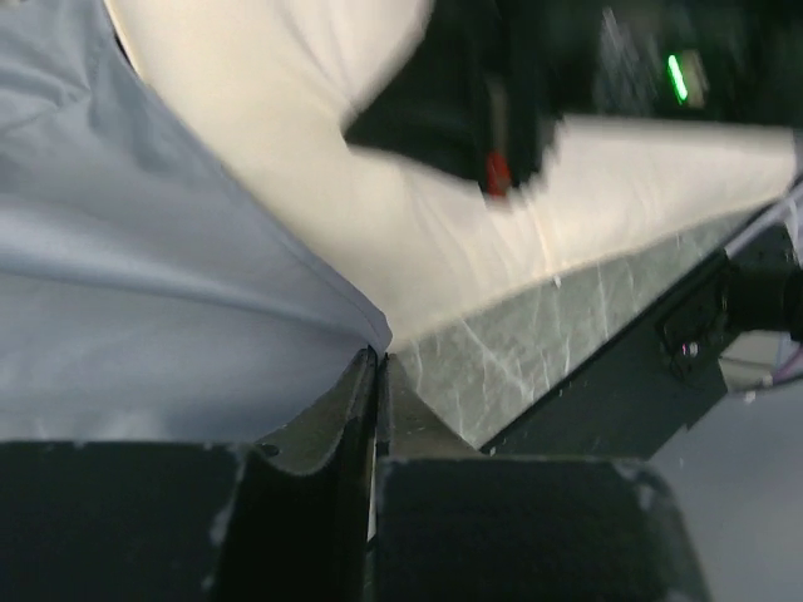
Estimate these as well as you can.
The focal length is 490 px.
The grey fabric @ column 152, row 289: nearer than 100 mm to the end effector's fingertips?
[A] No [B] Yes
A
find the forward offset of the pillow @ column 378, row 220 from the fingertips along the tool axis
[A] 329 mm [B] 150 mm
B
